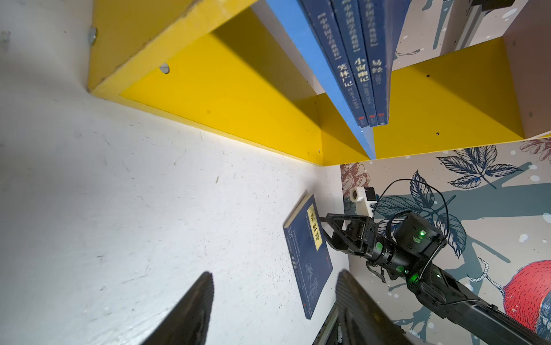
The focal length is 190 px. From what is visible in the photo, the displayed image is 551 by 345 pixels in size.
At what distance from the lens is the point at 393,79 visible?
1.572 feet

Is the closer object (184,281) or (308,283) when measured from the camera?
(184,281)

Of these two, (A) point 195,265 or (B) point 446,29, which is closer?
(A) point 195,265

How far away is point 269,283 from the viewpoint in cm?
28.2

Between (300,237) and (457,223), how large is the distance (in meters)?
0.615

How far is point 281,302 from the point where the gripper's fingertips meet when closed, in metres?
0.255

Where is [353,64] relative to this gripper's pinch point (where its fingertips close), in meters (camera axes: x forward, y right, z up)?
(0.015, 0.045, 0.105)

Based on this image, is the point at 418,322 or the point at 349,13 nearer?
the point at 349,13

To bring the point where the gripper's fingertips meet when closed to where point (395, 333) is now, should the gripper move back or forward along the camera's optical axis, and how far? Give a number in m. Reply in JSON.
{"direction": "back", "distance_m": 0.034}

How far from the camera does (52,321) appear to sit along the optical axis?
0.105 m

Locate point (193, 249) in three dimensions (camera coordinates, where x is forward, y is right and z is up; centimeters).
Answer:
(18.2, -7.6, -7.1)

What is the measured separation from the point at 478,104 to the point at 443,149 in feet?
0.331

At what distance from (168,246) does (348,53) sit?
184mm

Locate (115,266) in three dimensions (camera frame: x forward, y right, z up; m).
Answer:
(0.131, -0.107, -0.062)

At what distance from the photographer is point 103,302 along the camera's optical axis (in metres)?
0.124

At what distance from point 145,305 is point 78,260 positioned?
0.183ft

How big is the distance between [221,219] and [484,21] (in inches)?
34.44

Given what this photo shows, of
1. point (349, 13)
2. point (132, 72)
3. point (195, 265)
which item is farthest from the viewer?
point (195, 265)

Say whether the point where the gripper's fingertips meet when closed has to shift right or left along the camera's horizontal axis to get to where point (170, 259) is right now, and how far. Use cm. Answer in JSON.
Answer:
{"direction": "left", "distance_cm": 8.7}

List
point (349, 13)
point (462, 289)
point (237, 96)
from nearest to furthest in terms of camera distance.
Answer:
point (349, 13)
point (237, 96)
point (462, 289)

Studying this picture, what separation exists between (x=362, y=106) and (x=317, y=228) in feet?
1.107

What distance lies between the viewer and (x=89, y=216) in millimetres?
122

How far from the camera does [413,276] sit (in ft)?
1.269

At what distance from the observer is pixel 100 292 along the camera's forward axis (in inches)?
4.84

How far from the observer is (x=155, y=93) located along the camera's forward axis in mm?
156

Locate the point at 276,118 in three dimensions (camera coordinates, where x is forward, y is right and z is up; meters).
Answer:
(0.333, 0.004, 0.080)

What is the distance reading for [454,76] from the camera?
1.378 ft
